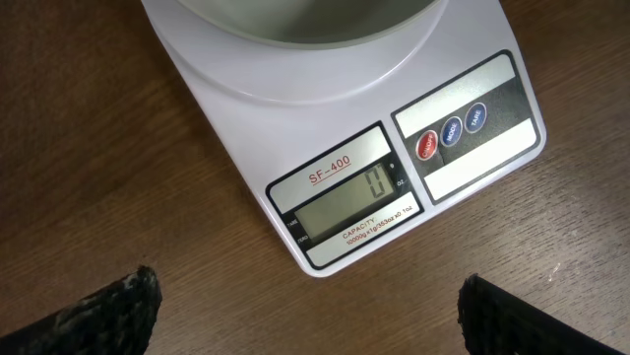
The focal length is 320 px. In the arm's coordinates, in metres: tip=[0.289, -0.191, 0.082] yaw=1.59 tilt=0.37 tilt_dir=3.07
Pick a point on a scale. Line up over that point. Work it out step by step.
Scale: at (370, 128)
Spot straight below the gripper: (309, 230)
Gap right in the image ≈ 0.030 m
Gap up in the image ≈ 0.052 m
Image right, in the arm's axes = (cos(yaw), sin(yaw)) = (cos(1.59), sin(1.59)) = (-0.019, 1.000)
Image up, in the arm's axes = (-sin(yaw), cos(yaw)) = (-1.000, -0.019)
Move = gap right · image right + gap up · image up = 0.030 · (-0.019, 1.000) + 0.052 · (-1.000, -0.019) = (-0.053, 0.029) m
Target = tip + move = (0.289, -0.191) + (-0.053, 0.029) = (0.236, -0.162) m
Length of the move = √((-0.053)² + 0.029²) = 0.060 m
Already lined up (within 0.02 m)? 0.060 ≥ 0.02, so no
